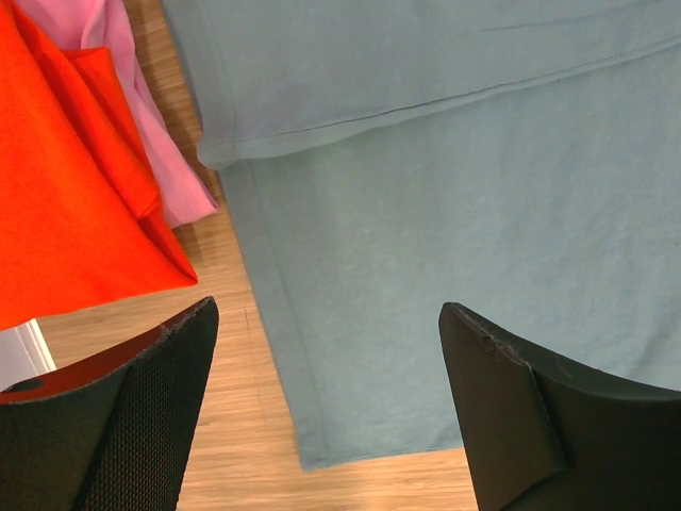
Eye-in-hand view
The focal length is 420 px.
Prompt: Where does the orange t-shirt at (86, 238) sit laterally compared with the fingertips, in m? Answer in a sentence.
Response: The off-center distance of the orange t-shirt at (86, 238) from the gripper centerline is 0.132 m to the left.

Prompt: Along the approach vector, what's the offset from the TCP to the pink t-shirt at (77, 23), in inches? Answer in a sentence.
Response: The gripper's remaining advance to be level with the pink t-shirt at (77, 23) is 5.8 in.

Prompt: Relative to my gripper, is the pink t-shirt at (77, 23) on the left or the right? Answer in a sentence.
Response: Compared with the jaws, the pink t-shirt at (77, 23) is off to the left.

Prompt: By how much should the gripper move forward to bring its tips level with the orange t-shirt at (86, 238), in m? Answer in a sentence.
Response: Measured along the approach axis, the fingertips are short of the orange t-shirt at (86, 238) by 0.069 m.

